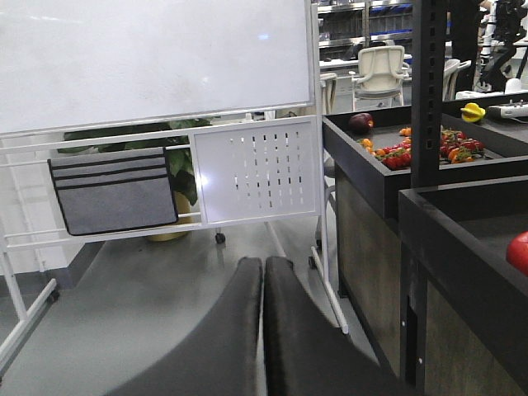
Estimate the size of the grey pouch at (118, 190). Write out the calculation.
Real size ~ 39.5 cm
Opposite edges: (58, 198), (169, 184)
Apparent size = sqrt((169 - 58)**2 + (198 - 184)**2) = 112 px
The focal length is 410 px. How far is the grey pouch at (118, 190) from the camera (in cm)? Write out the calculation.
Distance from the camera = focal length * real size / apparent size = 410 * 39.5 / 112 = 144.6 cm
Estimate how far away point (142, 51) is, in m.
1.342
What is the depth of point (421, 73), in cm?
74.7
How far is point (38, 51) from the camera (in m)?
1.324
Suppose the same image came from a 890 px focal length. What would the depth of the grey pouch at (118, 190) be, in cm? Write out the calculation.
Distance from the camera = focal length * real size / apparent size = 890 * 39.5 / 112 = 313.9 cm
